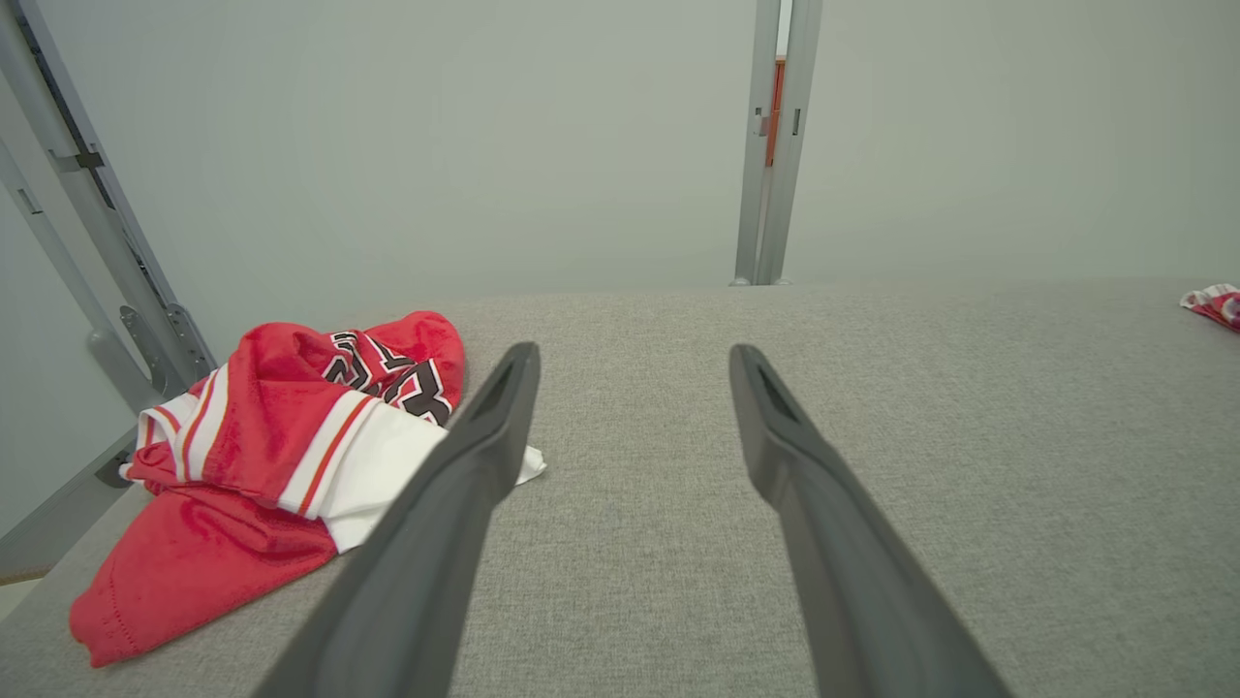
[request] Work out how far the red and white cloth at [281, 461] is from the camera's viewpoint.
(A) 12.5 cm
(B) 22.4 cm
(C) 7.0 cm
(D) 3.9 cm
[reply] B
